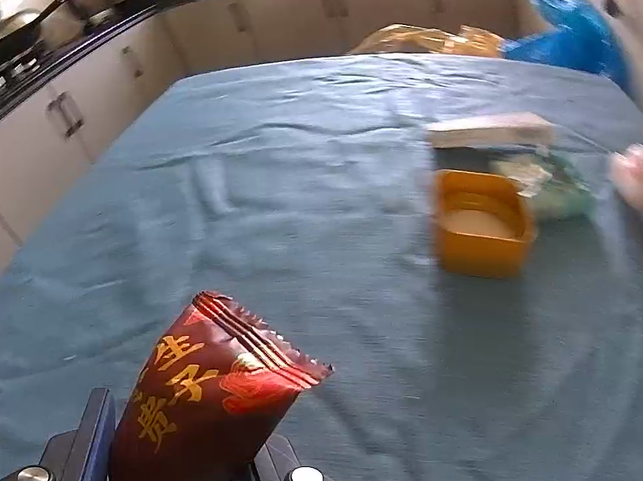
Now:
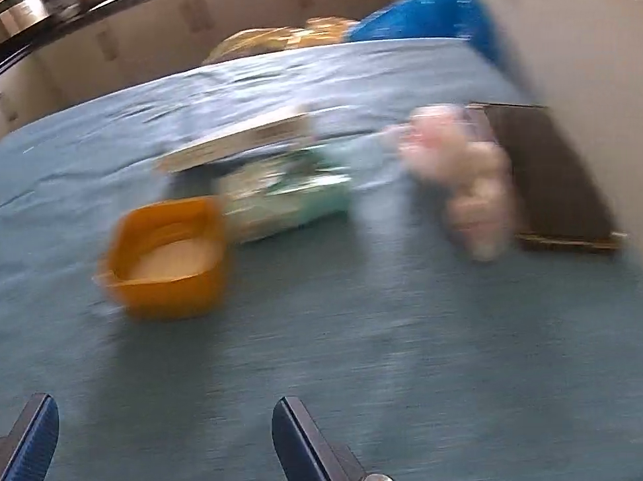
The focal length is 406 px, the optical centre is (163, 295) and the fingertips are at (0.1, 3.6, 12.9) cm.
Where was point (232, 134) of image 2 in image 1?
[499, 127]
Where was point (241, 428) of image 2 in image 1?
[559, 373]
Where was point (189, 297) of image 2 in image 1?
[505, 259]
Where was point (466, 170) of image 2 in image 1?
out of view
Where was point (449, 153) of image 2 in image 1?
out of view
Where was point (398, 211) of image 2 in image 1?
[617, 223]
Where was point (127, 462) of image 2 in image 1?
[474, 401]
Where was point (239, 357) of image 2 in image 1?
[543, 316]
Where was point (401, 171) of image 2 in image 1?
[612, 191]
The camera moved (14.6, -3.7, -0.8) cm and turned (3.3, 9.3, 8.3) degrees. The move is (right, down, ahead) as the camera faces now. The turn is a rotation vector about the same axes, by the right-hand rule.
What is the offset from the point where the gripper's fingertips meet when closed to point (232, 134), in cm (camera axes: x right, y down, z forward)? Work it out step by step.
Same point in image 1: (499, 127)
Lens distortion: too large to triangulate
Depth: about 25.5 cm
Right of the camera: about 4.7 cm
Down from the camera: about -10.8 cm
From the fingertips = (right, down, depth) - fingertips = (4.7, -10.8, 25.5) - (0.1, 3.6, 12.9) = (4.6, -14.4, 12.6) cm
Would closing now pinch that exact spot? no
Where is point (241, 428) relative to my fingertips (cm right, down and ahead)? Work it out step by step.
Same point in image 1: (559, 373)
Lens distortion: too large to triangulate
Depth: about 16.2 cm
Right of the camera: about 3.3 cm
Down from the camera: about 5.6 cm
From the fingertips = (right, down, depth) - fingertips = (3.3, 5.6, 16.2) - (0.1, 3.6, 12.9) = (3.2, 2.0, 3.3) cm
Would closing now pinch that exact spot? no
